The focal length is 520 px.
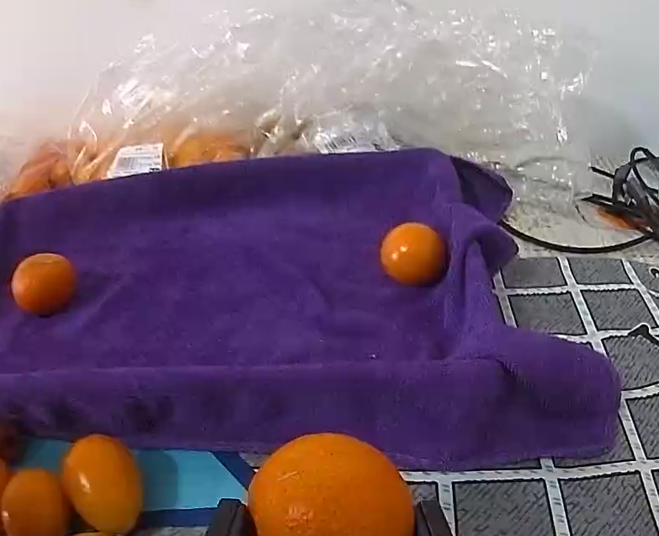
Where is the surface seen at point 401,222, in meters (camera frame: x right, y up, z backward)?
(0.045, 0.030, -0.326)

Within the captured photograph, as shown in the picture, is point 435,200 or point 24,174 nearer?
point 435,200

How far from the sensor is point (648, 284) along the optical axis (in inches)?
10.60

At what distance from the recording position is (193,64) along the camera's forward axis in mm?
411

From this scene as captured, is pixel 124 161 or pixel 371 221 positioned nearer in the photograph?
pixel 371 221

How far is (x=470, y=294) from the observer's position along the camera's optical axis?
0.22m

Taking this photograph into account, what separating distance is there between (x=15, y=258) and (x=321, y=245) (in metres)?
0.23

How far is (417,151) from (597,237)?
0.14 meters

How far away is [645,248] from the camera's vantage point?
306 mm

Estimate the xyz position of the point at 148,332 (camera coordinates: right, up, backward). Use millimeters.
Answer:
(-95, -31, -259)

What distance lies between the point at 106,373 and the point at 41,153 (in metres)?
0.36

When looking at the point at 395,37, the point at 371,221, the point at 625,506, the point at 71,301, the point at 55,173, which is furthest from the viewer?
the point at 55,173

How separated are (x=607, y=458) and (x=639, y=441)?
1.9 centimetres

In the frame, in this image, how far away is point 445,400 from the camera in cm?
17.8

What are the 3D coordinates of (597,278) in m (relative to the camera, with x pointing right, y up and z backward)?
(0.154, 0.000, -0.272)

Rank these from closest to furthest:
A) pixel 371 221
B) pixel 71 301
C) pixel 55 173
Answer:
1. pixel 71 301
2. pixel 371 221
3. pixel 55 173

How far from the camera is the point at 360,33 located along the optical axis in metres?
0.41

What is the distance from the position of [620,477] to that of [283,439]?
0.14 m

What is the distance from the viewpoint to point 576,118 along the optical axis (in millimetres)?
389

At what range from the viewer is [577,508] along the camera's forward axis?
0.528 ft

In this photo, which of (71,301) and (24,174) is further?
(24,174)

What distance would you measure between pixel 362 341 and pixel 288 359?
0.04 m

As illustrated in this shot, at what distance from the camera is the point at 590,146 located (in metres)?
0.47
